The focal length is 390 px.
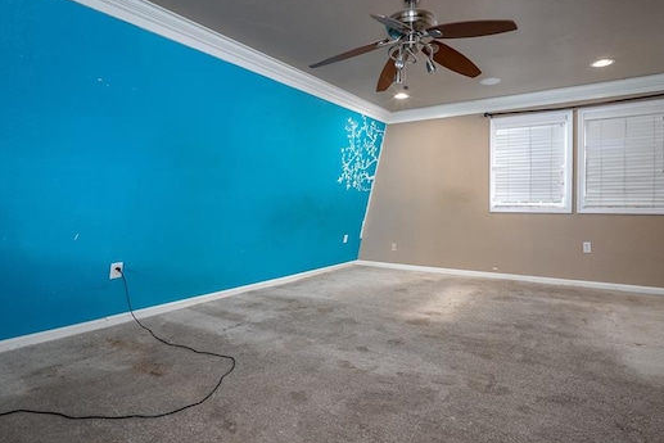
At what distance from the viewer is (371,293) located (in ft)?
14.2

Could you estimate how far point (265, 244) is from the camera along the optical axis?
440 centimetres

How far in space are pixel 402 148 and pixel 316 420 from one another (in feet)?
16.1

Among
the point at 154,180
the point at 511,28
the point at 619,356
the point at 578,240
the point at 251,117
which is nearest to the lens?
the point at 511,28

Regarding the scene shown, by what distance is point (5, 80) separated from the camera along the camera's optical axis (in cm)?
222

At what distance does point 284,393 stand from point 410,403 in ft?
2.06

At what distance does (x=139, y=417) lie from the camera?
1701 mm

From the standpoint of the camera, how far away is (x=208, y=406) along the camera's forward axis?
1.82m

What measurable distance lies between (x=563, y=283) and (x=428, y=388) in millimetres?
3666

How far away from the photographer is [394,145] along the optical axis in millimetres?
6121

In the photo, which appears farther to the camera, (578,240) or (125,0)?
(578,240)

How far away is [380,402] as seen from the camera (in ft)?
6.21

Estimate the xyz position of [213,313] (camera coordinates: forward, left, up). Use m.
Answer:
(3.38, 1.04, -0.82)

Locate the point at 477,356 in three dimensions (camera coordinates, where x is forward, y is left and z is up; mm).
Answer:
(2514, -925, -866)

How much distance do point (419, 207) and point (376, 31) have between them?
318cm

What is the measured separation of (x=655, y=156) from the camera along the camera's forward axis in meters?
4.44

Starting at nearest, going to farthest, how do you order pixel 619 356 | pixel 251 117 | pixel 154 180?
pixel 619 356 → pixel 154 180 → pixel 251 117

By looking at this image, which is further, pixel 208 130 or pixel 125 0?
pixel 208 130

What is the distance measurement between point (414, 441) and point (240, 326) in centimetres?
181

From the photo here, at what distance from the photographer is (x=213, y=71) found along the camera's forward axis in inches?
133

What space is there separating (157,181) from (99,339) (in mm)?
1254

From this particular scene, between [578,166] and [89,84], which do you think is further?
[578,166]

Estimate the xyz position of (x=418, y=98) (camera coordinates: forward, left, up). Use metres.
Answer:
(5.17, -1.10, 1.58)
